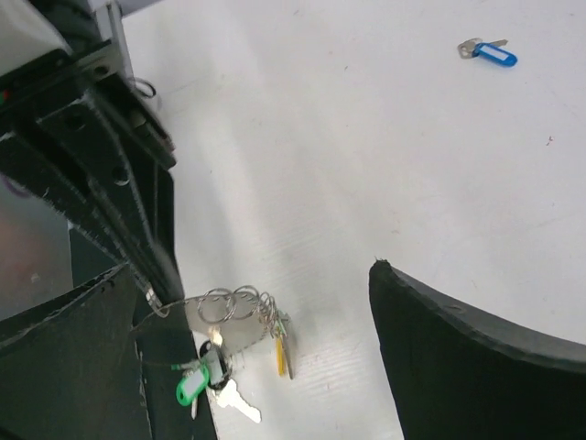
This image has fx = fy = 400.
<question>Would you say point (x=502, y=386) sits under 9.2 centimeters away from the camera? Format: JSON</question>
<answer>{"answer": true}</answer>
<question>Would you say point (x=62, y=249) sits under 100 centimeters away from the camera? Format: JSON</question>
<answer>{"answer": true}</answer>
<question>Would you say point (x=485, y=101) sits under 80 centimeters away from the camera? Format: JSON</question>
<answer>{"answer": true}</answer>
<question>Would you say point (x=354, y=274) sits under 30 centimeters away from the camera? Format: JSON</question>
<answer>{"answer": false}</answer>
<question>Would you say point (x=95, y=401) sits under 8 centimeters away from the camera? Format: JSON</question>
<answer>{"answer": false}</answer>
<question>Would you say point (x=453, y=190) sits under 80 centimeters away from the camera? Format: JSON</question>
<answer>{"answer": true}</answer>
